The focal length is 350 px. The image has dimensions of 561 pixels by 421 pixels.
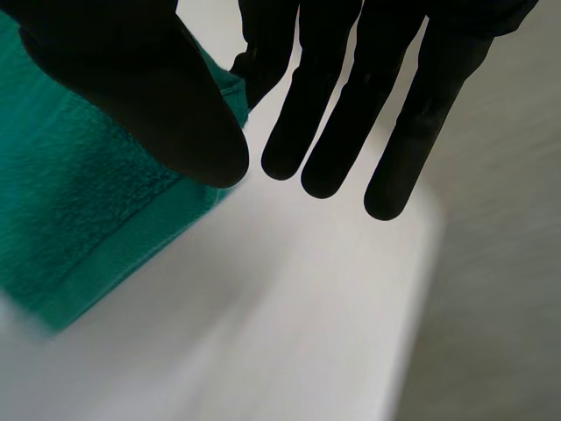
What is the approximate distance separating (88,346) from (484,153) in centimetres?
61.5

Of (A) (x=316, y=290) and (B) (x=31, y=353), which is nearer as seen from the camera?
(B) (x=31, y=353)

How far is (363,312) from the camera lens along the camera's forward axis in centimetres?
39.0

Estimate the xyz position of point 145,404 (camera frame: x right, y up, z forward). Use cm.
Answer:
(-8.8, -13.1, 22.8)

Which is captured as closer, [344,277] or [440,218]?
[344,277]

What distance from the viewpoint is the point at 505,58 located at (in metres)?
0.51

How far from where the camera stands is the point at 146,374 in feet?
0.76

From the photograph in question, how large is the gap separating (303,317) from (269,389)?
0.07 m

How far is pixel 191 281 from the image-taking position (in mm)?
276

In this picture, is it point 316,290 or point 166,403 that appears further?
point 316,290

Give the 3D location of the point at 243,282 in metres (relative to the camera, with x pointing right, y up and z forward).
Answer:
(-0.030, -0.067, 0.307)

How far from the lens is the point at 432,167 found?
61.8 cm

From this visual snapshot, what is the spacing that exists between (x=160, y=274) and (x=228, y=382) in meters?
0.10

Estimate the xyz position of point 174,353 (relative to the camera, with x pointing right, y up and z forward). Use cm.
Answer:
(-7.4, -10.5, 24.8)

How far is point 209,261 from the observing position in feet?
0.97

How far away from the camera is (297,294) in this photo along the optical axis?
341 mm

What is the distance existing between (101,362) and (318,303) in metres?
0.20

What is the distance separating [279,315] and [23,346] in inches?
7.54

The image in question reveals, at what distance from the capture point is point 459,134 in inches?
22.73

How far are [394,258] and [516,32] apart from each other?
0.37m

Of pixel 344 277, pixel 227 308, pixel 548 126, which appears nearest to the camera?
pixel 227 308

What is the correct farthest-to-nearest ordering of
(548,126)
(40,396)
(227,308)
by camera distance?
1. (548,126)
2. (227,308)
3. (40,396)

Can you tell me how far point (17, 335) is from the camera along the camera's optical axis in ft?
0.65
